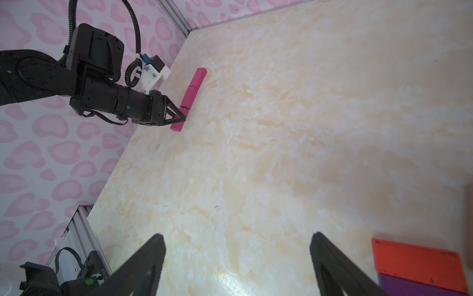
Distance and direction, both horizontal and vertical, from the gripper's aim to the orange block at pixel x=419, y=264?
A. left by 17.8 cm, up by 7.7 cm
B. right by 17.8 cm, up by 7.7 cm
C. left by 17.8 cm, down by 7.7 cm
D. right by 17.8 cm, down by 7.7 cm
D
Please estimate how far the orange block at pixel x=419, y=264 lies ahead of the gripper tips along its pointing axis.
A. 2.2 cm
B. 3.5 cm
B
